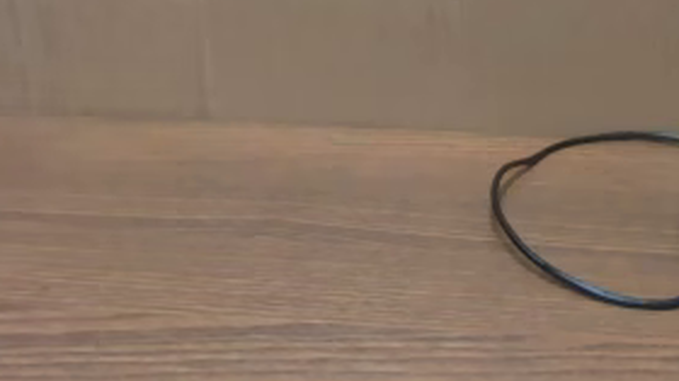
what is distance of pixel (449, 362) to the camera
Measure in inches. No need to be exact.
The distance from the camera to pixel (449, 362) is 15 in.

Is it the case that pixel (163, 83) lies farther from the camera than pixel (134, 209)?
yes

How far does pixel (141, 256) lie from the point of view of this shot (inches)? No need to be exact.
From the lens, pixel (141, 256) is about 18 in away.

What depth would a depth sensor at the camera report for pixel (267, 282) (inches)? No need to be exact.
The estimated depth of pixel (267, 282) from the camera is 17 in.

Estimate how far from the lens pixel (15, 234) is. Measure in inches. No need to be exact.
Looking through the camera, pixel (15, 234) is about 19 in away.

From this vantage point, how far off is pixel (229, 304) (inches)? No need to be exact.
The picture puts pixel (229, 304) at a depth of 17 in.

